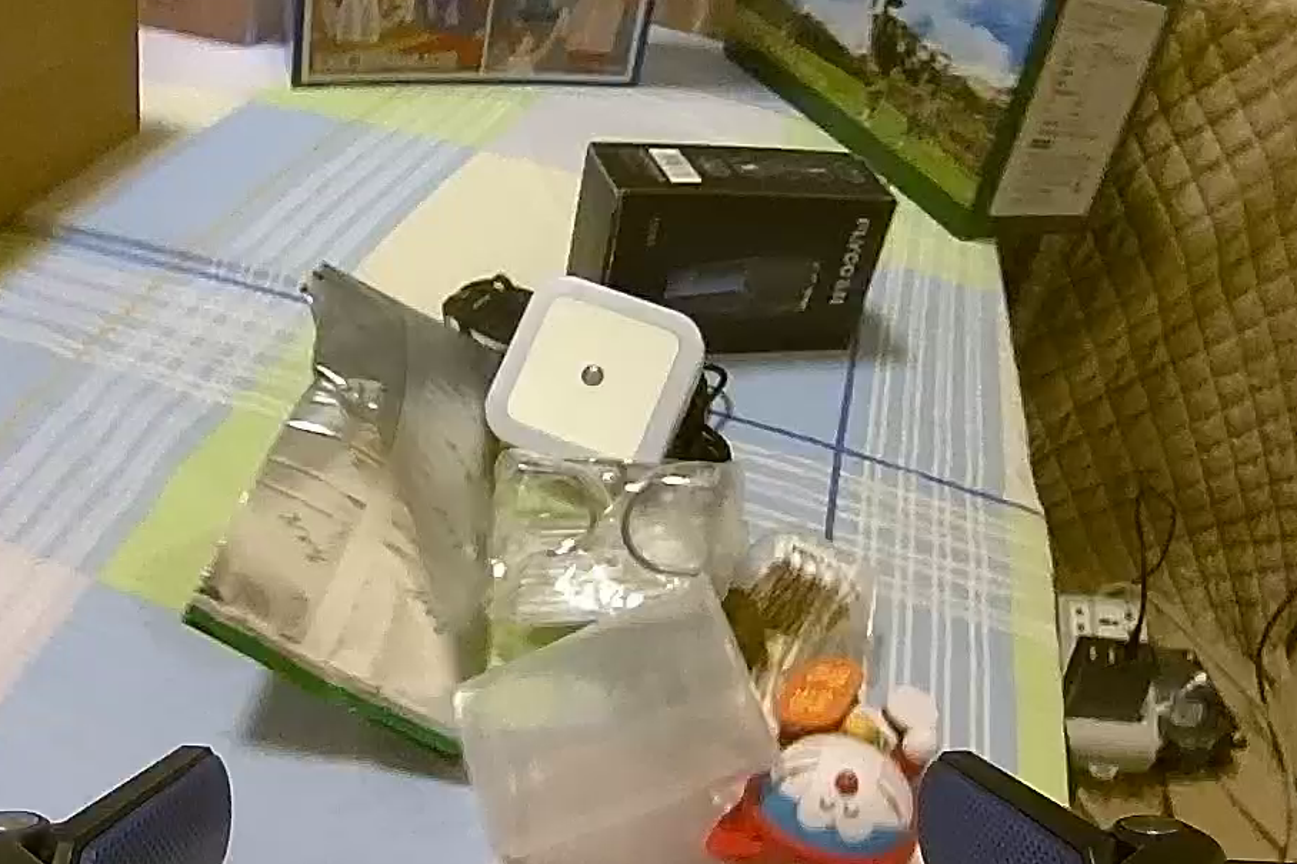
[request] Toward the black box near (762, 240) in the image: is the cardboard box near (944, 9) moved up or down?
[reply] down
[request] Is the black box near (762, 240) thinner than 4 cm in width?
[reply] no
